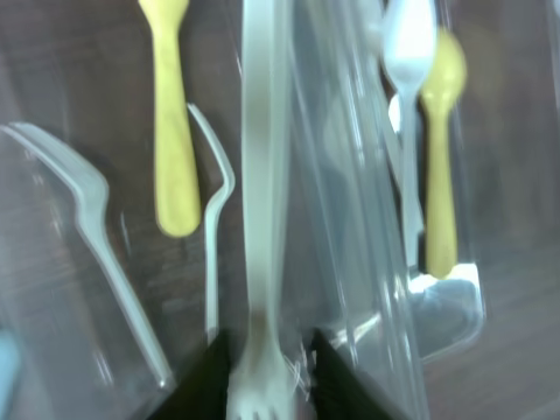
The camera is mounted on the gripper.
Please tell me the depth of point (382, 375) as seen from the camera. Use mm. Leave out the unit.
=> 255
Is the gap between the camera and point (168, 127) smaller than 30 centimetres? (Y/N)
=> Y
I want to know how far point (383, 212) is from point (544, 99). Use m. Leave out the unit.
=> 0.151
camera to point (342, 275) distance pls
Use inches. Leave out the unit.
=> 9.5
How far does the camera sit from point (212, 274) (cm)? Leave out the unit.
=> 21.7
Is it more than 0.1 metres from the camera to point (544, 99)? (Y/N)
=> Y
